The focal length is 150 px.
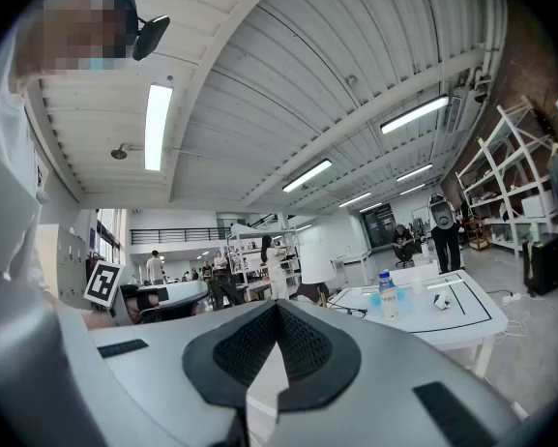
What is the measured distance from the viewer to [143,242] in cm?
324.4

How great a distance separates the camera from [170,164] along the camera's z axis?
1.736m

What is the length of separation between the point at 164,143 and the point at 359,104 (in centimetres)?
278.0

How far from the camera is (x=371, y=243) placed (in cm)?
528.3

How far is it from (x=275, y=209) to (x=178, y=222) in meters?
3.037

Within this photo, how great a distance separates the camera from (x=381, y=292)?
0.479m

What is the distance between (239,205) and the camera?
12.950ft

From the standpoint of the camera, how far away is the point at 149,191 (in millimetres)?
2345

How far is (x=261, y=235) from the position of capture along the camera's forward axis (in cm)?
380.6

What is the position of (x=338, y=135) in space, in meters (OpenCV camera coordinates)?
(0.955, -1.405, 2.047)

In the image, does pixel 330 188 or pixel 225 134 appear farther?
pixel 330 188

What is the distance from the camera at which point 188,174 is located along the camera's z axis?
2364 millimetres

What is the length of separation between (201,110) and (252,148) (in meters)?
1.006

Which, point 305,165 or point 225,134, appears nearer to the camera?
point 225,134

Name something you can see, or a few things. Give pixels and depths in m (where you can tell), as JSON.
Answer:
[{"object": "crumpled trash", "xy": [439, 301]}, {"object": "bottle", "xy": [386, 294], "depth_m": 0.463}]

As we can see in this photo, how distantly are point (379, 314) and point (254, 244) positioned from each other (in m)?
3.030

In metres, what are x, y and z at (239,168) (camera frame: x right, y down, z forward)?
(-0.757, -1.051, 2.653)

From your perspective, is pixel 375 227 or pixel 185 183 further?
pixel 375 227
